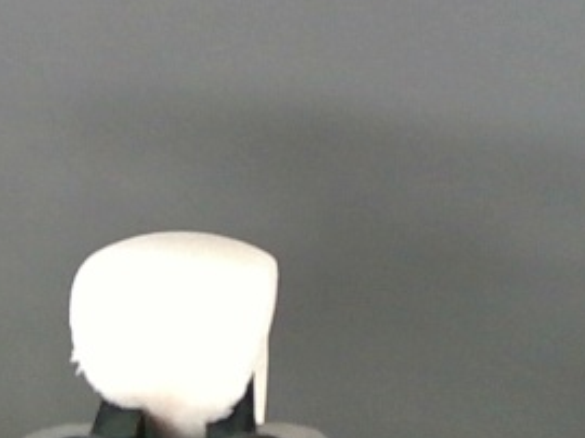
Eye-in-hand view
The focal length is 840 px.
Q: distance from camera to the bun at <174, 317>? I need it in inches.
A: about 5.5 inches
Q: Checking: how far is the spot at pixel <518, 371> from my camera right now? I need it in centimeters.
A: about 48.4 centimeters
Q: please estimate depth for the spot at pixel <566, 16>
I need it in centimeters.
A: about 41.6 centimeters
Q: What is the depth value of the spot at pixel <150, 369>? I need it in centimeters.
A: about 13.9 centimeters
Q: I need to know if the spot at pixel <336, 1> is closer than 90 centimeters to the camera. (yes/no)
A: yes
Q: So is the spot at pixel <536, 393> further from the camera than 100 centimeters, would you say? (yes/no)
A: no
